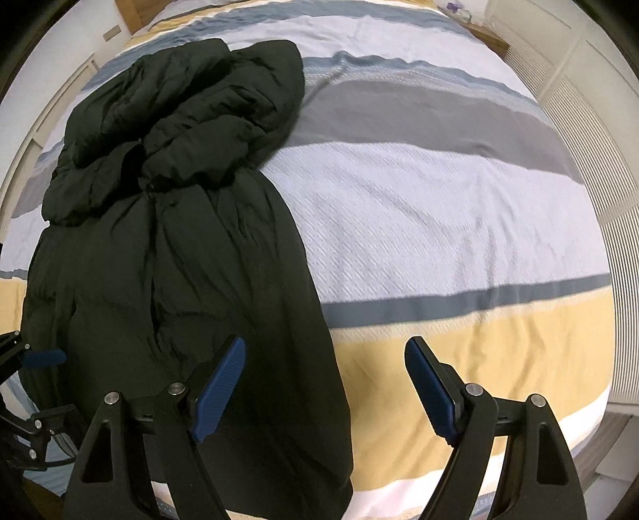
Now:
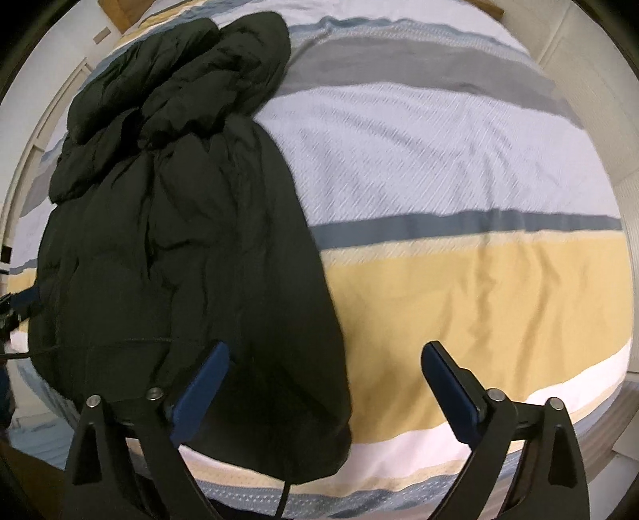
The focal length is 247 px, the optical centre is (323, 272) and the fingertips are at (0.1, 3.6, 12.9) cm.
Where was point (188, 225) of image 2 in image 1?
[196, 294]
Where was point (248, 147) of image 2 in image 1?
[261, 217]
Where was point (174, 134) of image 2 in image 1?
[179, 181]
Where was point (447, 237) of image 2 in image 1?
[448, 316]
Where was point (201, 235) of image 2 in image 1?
[211, 309]
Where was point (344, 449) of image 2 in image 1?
[347, 500]
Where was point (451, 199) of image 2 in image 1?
[455, 278]
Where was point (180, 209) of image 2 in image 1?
[188, 274]
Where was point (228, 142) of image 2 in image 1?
[238, 203]
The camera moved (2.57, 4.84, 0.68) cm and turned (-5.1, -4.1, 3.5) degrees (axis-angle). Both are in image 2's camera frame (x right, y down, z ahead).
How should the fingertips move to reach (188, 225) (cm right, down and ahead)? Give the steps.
Match in image 1: (196, 294)
Lens distortion: too large to triangulate
Estimated depth ≈ 18.5 cm
Right of the camera ≈ -11.5 cm
Down from the camera ≈ -4.0 cm
From the fingertips = (right, down, depth) - fingertips = (-11.5, -4.0, 18.5) - (0.1, 3.6, 12.9) = (-11.6, -7.6, 5.6) cm
Would the fingertips close on that exact spot? no
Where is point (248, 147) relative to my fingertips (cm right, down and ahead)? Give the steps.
Match in image 1: (261, 217)
Lens distortion: too large to triangulate
Estimated depth ≈ 19.9 cm
Right of the camera ≈ -6.9 cm
Down from the camera ≈ -11.5 cm
From the fingertips = (right, down, depth) - fingertips = (-6.9, -11.5, 19.9) - (0.1, 3.6, 12.9) = (-7.0, -15.1, 7.0) cm
Would the fingertips close on that exact spot? no
